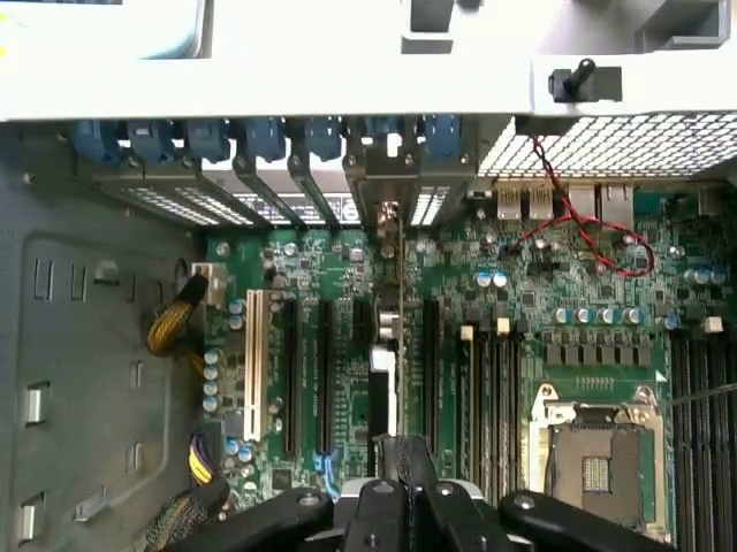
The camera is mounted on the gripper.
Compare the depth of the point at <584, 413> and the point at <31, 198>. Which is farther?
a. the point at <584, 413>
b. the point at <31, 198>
a. the point at <584, 413>
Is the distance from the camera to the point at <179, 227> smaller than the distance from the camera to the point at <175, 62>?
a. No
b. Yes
a. No
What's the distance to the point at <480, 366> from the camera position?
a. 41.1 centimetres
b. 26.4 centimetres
b. 26.4 centimetres
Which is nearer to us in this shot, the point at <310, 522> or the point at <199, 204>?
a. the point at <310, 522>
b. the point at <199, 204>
a. the point at <310, 522>
